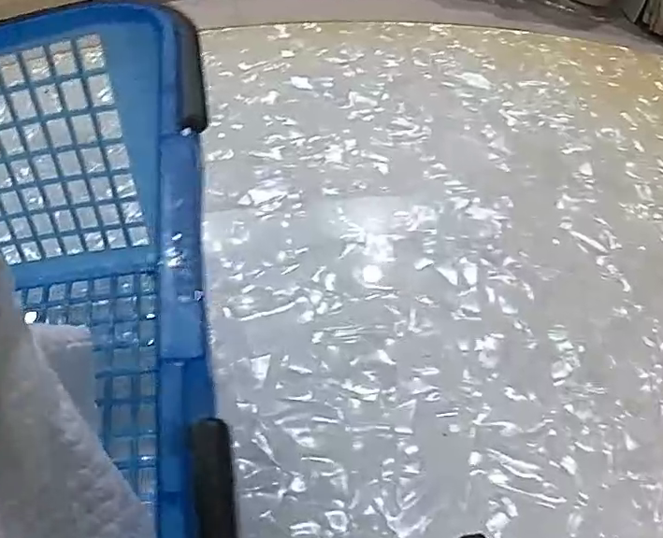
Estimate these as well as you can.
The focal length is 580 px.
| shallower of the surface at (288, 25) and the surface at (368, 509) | surface at (368, 509) |
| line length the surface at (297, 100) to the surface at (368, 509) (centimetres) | 26.7 |
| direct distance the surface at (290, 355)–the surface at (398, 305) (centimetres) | 5.9 |
